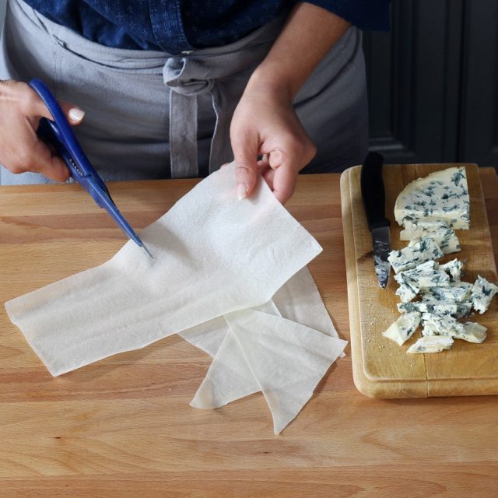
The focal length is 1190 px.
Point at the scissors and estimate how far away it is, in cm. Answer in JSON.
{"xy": [77, 159], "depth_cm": 117.4}
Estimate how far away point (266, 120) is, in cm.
118.2
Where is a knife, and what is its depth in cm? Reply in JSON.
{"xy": [376, 215], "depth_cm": 118.2}
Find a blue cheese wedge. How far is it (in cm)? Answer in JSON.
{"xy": [436, 199], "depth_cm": 119.0}
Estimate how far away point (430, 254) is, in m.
1.133
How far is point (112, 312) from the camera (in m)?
1.125
